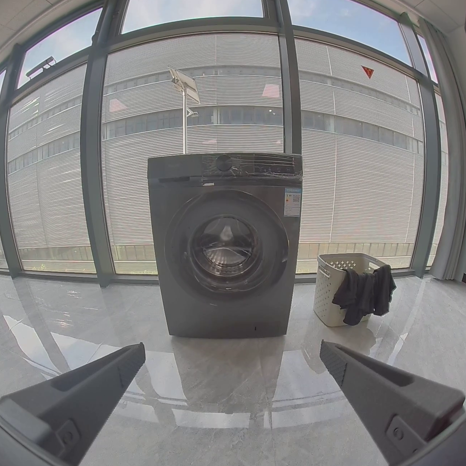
The grey washing machine is approximately 0.569 m in width.
The distance from the camera to the cream laundry basket is 0.920 m.
From where the picture was taken, the grey washing machine is about 0.681 m away.
